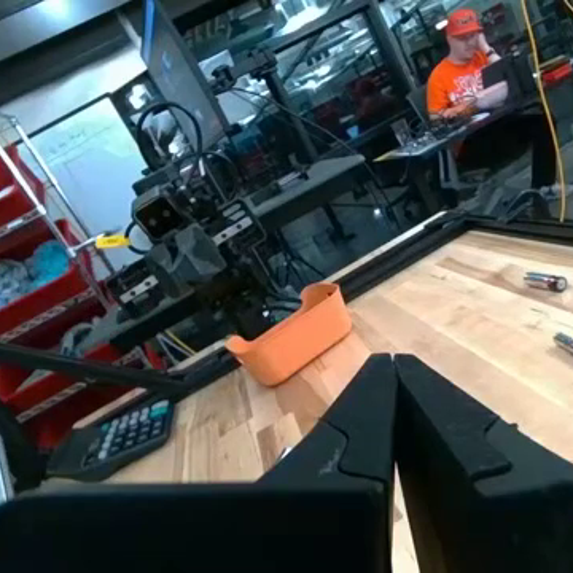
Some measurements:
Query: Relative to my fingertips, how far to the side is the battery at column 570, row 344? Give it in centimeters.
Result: Right by 16.8 cm.
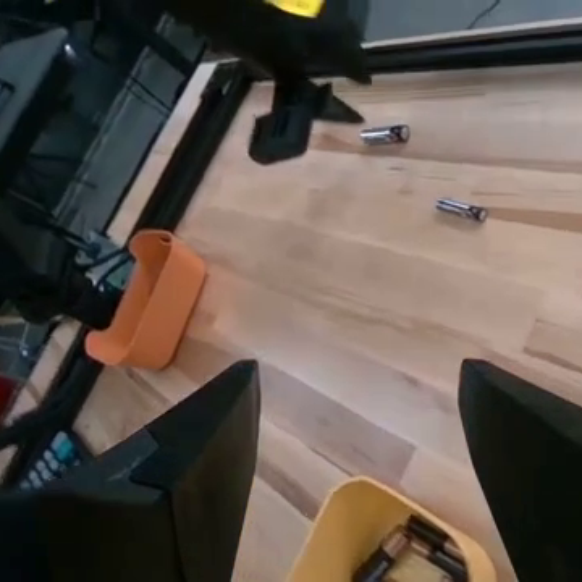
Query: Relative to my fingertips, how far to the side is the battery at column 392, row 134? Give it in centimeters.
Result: Right by 5.9 cm.
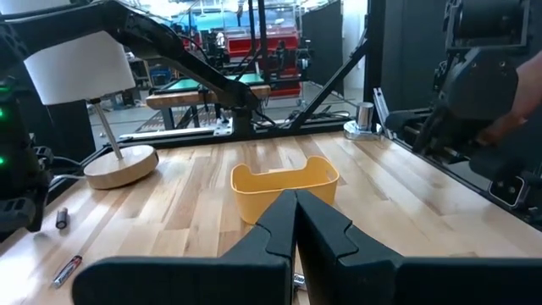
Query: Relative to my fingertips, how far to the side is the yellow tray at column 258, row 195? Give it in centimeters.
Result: Left by 3.1 cm.
